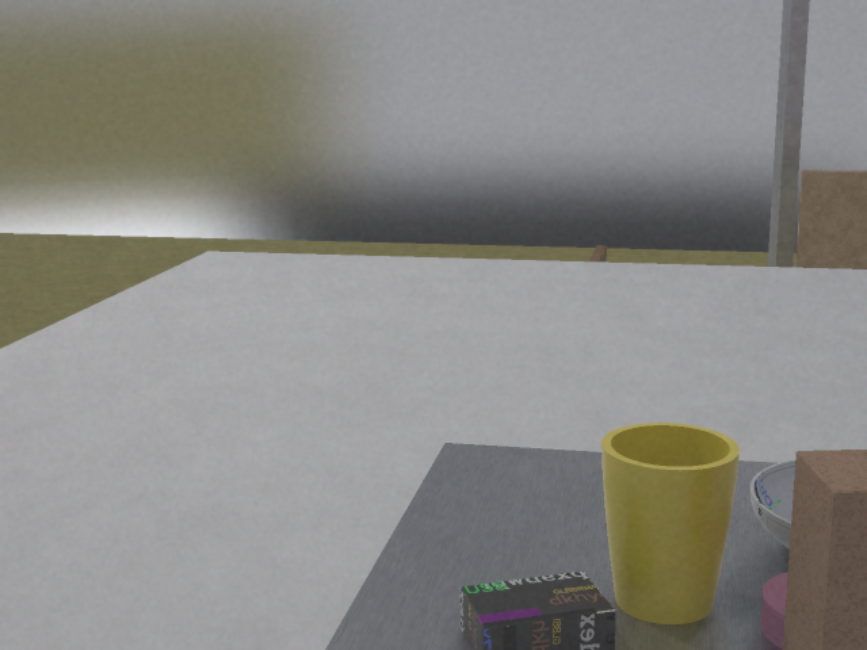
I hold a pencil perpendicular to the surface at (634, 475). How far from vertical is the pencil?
~87 deg
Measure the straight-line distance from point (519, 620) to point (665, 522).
~92 mm
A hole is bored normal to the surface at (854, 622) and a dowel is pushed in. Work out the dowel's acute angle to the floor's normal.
~90 deg
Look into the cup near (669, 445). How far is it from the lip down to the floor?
~90 mm
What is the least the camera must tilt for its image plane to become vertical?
~15 deg
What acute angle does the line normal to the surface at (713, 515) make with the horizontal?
~5 deg
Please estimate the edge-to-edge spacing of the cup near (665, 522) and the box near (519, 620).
~18 mm
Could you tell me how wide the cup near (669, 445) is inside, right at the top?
~63 mm
